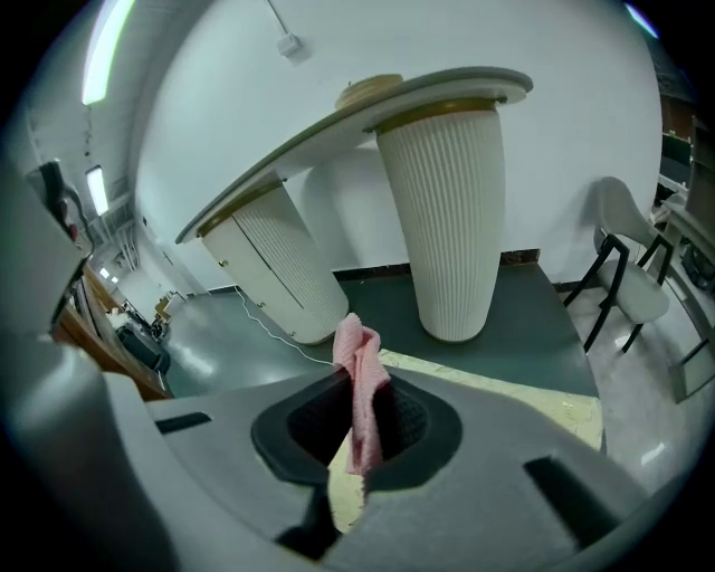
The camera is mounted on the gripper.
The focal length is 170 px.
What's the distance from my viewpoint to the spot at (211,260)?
Estimated at 63.2 inches.
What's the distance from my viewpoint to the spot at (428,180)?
Estimated at 10.9 inches.
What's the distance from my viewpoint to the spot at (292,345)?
Estimated at 35.3 inches.
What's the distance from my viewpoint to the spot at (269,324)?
Estimated at 43.7 inches.
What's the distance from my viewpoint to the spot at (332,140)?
Estimated at 11.1 inches.
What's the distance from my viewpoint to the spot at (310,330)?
Estimated at 30.5 inches.
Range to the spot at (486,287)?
Estimated at 16.9 inches.
